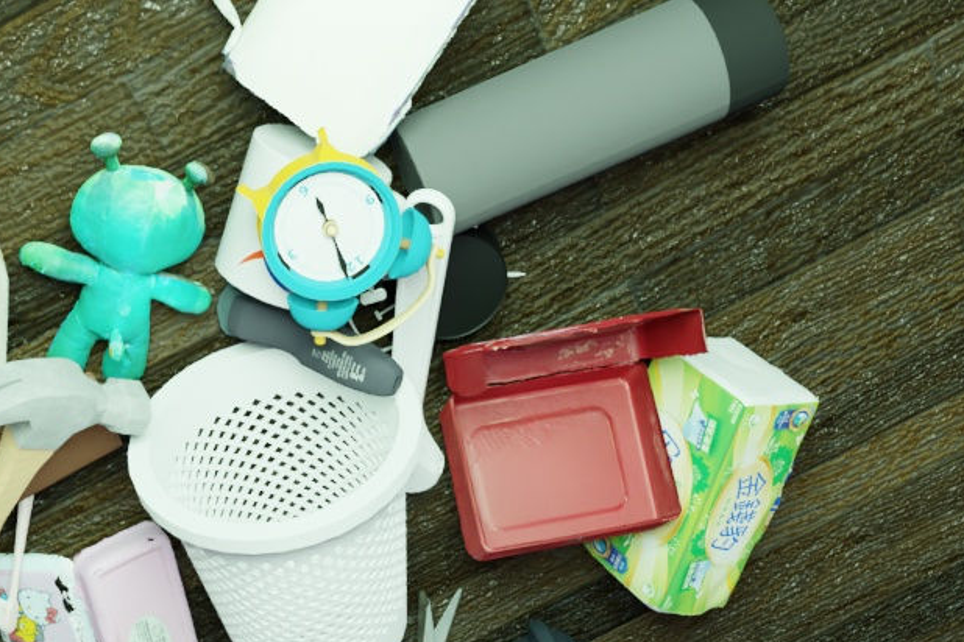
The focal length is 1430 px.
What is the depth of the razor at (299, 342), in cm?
95.7
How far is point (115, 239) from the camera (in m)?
0.892
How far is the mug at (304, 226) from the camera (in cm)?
92.3
